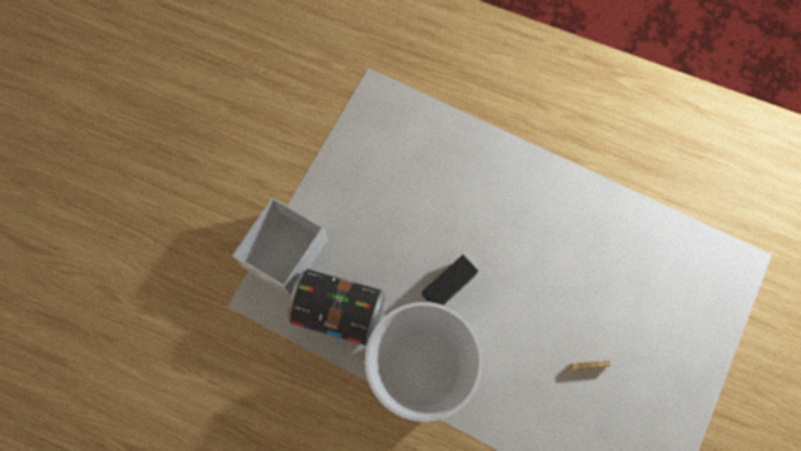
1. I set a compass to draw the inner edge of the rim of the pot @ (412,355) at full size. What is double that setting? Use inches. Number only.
5
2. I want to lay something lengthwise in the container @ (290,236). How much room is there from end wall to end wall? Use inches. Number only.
3
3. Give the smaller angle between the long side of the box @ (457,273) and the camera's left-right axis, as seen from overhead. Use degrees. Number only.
43
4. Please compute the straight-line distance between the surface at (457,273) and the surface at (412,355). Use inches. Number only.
5
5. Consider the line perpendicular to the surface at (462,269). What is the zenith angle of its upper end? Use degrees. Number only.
0
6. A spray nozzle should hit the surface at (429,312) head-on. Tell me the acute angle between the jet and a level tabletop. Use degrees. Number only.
11
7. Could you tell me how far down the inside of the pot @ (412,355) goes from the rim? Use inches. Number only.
4
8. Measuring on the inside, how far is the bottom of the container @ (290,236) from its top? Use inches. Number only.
2
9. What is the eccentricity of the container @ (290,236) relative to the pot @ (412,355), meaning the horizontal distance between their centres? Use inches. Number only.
10
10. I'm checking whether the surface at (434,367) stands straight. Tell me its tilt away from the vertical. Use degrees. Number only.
90
